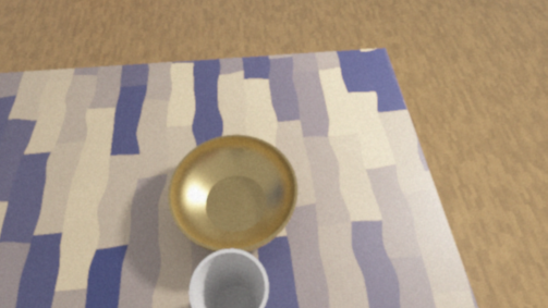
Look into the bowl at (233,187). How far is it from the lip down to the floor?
About 0.04 m
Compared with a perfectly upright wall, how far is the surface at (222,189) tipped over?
About 90°
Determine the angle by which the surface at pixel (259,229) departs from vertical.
About 59°
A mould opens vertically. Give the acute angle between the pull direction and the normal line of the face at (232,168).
About 30°
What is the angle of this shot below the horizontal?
About 58°
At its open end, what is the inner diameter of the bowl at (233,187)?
About 0.13 m
